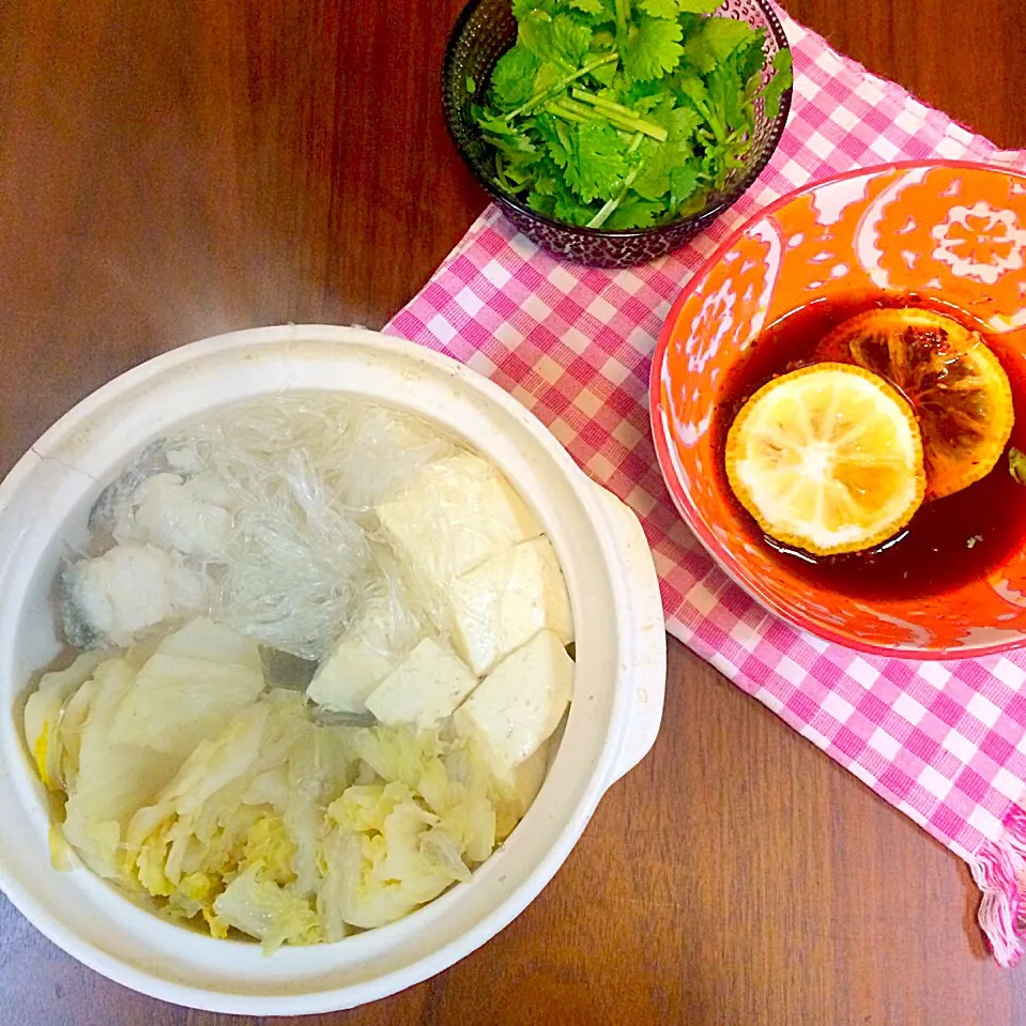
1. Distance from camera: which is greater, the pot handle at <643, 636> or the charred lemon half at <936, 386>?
The charred lemon half
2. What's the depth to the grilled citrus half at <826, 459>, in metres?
0.43 metres
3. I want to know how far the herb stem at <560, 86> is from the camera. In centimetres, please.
43 centimetres
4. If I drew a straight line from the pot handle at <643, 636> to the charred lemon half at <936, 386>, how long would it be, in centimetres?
14 centimetres
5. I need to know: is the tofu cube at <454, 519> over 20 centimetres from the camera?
Yep
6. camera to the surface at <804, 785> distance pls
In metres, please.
0.43 metres
